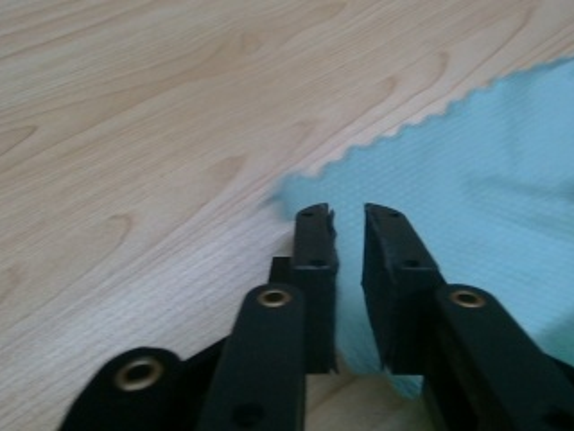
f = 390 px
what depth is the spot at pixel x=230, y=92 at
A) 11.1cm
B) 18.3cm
B
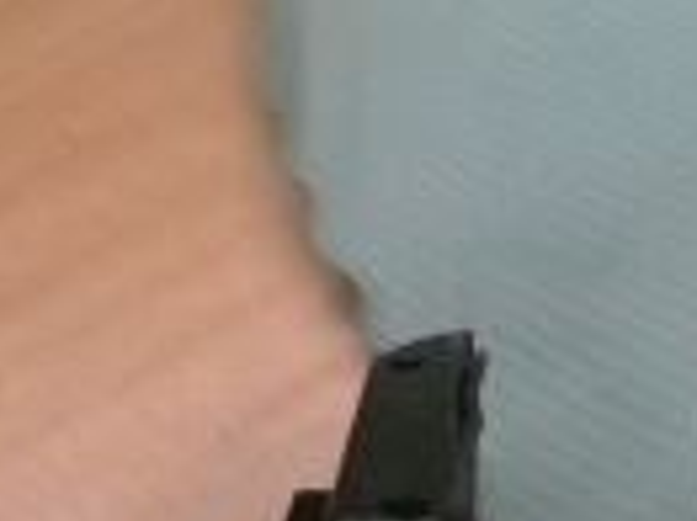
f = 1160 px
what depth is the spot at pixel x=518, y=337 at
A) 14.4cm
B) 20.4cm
A
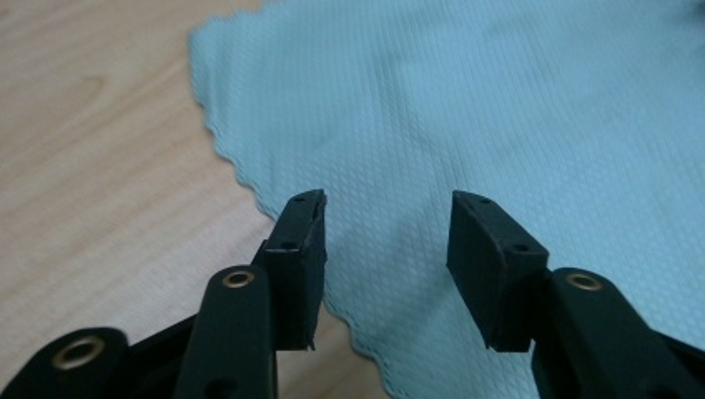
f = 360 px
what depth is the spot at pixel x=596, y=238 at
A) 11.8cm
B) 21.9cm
A
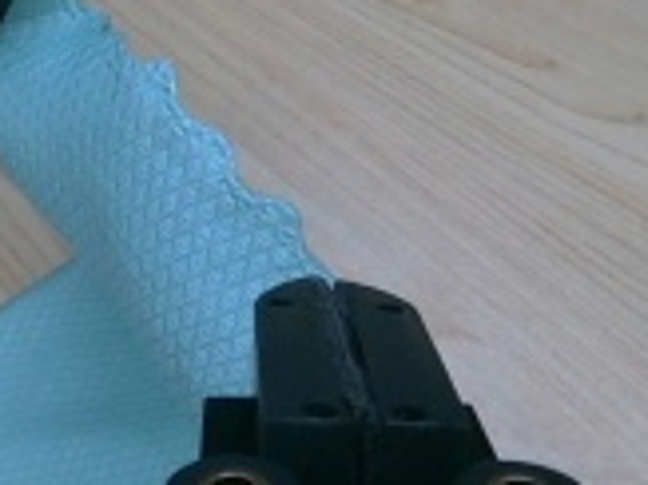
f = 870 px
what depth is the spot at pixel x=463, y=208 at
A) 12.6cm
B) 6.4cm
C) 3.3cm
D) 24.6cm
D
